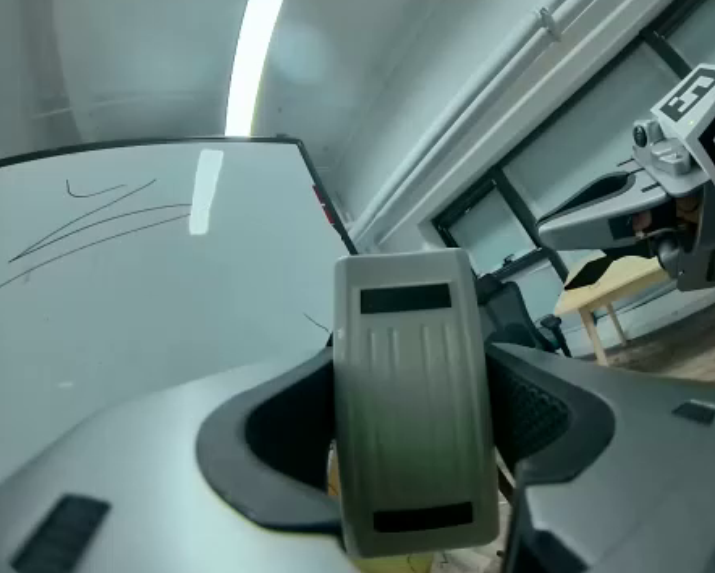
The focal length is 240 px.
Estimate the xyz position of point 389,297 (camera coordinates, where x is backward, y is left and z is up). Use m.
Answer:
(-0.106, -0.013, -0.005)

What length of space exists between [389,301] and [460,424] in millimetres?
61

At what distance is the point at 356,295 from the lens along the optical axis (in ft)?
0.354

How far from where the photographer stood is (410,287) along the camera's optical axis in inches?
4.11

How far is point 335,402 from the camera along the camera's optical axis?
109mm

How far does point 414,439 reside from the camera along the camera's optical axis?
0.096 meters

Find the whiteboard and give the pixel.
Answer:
[93,324]

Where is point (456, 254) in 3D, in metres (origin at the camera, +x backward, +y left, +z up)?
(-0.101, -0.044, 0.013)

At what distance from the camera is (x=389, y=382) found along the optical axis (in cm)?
10.3

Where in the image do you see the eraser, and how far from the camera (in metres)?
(414, 407), 0.099 metres

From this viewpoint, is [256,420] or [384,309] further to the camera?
[384,309]

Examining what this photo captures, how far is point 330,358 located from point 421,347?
0.039m

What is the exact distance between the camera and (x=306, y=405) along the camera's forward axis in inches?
3.75

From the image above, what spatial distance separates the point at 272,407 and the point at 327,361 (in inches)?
1.33

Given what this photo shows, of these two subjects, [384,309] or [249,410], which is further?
[384,309]

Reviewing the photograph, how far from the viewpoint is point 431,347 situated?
10.1 cm

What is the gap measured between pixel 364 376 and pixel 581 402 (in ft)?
0.262

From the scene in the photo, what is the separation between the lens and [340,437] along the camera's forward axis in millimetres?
103
